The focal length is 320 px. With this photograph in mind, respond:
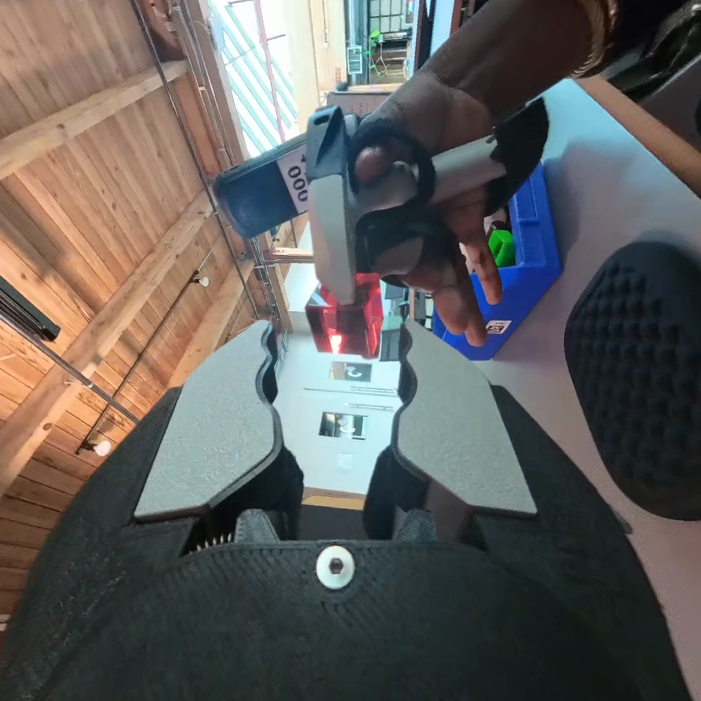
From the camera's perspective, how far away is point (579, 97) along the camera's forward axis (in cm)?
35.8

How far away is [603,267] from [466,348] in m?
0.29

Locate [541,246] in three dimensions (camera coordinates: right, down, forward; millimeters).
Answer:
(212, -116, 365)

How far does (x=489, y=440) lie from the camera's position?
76 mm

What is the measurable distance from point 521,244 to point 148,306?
3812mm

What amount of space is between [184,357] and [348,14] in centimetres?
575.0

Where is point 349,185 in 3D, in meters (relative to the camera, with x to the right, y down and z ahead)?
(-0.001, -0.073, 0.141)

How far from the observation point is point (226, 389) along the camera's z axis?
89mm

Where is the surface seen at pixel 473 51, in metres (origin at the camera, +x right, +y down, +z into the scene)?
(0.071, -0.174, 0.187)

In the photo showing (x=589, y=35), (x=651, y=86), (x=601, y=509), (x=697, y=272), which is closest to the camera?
(x=601, y=509)

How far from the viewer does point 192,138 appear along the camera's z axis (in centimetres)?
388.4

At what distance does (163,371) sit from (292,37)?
539.4 cm

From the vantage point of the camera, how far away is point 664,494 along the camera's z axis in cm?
20.2

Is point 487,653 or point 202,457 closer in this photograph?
point 487,653

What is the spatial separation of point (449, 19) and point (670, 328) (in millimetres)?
1641

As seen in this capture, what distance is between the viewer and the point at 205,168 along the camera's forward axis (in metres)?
4.16

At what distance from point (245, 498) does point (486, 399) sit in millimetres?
65

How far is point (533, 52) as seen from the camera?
0.18 meters

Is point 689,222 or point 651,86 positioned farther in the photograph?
point 651,86

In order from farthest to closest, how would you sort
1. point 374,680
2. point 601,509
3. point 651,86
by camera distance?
1. point 651,86
2. point 601,509
3. point 374,680

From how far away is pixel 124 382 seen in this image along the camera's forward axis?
3055mm

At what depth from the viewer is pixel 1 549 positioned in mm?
2146

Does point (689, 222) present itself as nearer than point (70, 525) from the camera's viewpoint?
No
